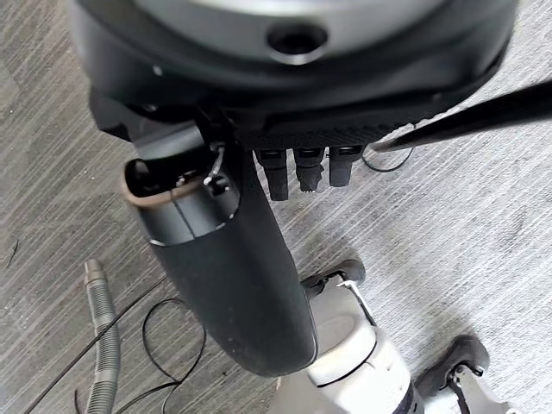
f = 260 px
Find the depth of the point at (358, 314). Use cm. Looks like 23.6 centimetres.
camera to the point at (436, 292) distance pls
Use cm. Its depth is about 50.2 centimetres.
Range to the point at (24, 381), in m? About 0.675 metres.
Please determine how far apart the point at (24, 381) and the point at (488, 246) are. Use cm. ~115.5 centimetres
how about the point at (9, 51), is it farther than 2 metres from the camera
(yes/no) No.
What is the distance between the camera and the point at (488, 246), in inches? Roughly 19.3 inches from the viewpoint.
